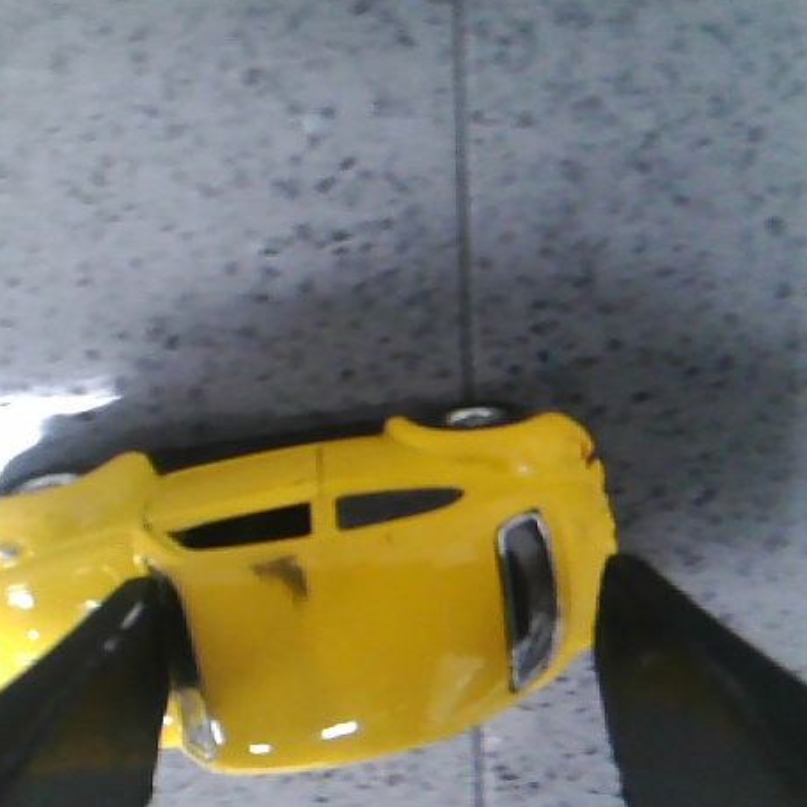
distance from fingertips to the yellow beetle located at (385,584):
0.8 cm.
